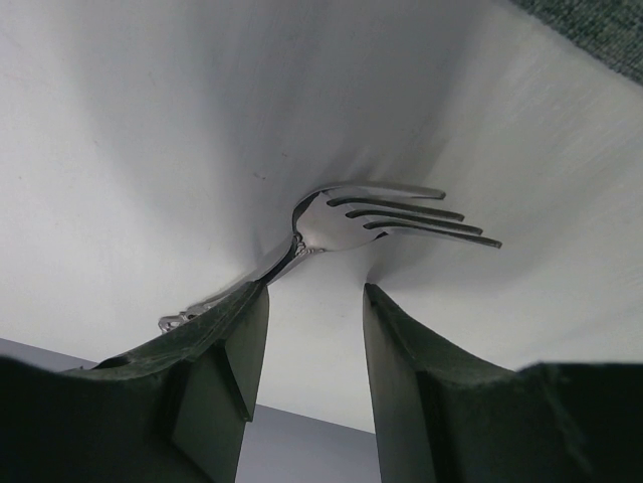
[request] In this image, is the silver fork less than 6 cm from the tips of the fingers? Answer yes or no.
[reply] yes
